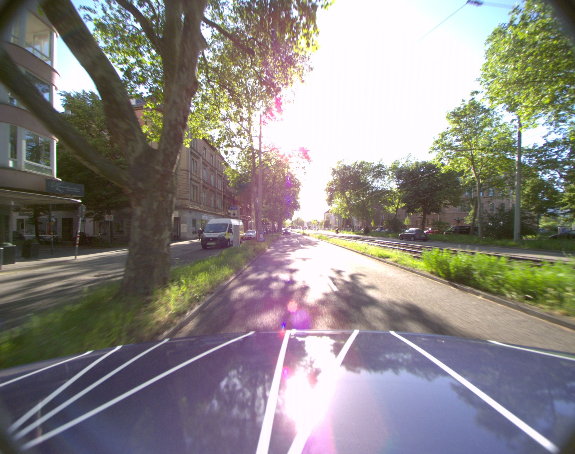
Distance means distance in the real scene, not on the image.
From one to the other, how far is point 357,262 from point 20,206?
1634 centimetres

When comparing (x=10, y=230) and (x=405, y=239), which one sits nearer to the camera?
(x=10, y=230)

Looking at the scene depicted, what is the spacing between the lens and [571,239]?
1472cm

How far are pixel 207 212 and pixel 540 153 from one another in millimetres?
40277

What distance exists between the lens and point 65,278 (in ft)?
23.7

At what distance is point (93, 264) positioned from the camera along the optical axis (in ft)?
32.9

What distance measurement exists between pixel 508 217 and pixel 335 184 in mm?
37506

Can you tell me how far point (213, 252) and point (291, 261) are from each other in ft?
22.3

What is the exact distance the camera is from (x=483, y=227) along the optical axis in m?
21.9

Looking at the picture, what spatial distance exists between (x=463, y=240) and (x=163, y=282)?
27881 millimetres

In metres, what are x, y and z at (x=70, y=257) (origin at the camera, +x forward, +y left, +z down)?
(12.52, 13.50, 1.72)

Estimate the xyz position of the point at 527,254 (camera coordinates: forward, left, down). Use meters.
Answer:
(12.06, -14.24, 1.52)

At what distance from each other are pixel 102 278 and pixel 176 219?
19733 mm

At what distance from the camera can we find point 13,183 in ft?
29.1

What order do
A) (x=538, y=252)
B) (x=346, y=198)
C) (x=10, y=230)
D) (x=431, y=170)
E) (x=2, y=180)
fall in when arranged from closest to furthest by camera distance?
(x=2, y=180), (x=10, y=230), (x=538, y=252), (x=431, y=170), (x=346, y=198)

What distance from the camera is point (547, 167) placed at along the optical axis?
18.3 metres

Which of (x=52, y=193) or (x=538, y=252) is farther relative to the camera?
(x=538, y=252)

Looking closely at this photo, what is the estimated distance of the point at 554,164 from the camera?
19891 mm

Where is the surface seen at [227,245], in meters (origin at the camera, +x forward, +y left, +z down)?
(15.47, 4.72, 1.28)

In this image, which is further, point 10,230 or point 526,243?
point 526,243

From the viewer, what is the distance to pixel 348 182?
148 ft

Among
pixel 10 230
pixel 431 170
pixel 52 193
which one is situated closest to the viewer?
pixel 52 193

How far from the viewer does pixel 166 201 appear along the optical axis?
390 centimetres
